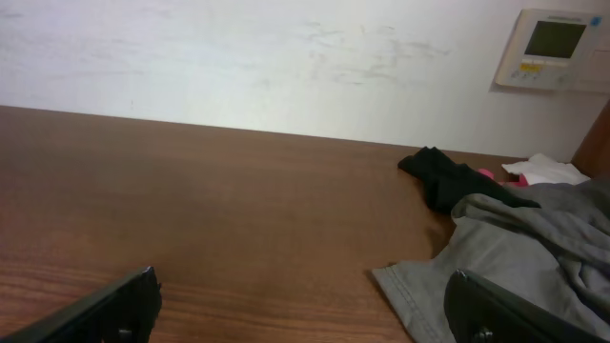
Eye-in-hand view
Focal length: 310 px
Estimate the left/right move needed to align the gripper with the grey garment seen at (515, 262). Answer in millimeters. Return JSON. Count right as positive.
Answer: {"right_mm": 204}
What is the projected distance from the fingertips to the grey garment seen at (515, 262) along the approach direction in millimeters? Return JSON.
Answer: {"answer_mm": 162}
